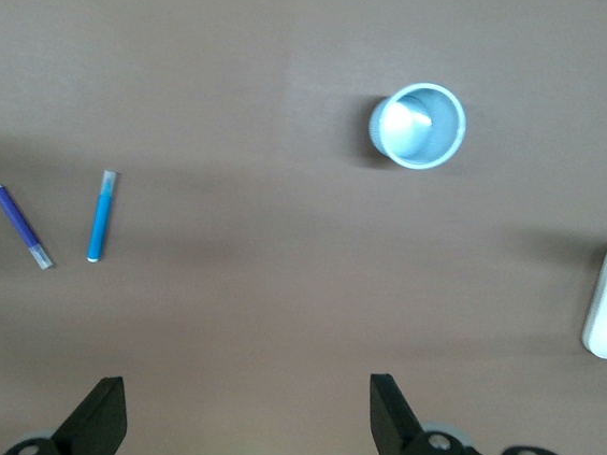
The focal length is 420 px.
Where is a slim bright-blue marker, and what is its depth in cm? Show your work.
Pixel: (97, 237)
Edges: (92, 261), (110, 171)
Size in pixels = √((110 − 92)² + (261 − 171)²) = 92 px
Real size ≈ 12.8 cm
Distance = focal length × real size / size in pixels = 420 × 12.8 / 92 = 58.4 cm
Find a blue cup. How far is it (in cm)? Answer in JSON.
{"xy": [417, 126], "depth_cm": 52.3}
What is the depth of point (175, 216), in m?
0.57
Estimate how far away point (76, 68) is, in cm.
52.9
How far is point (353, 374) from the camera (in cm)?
61.8
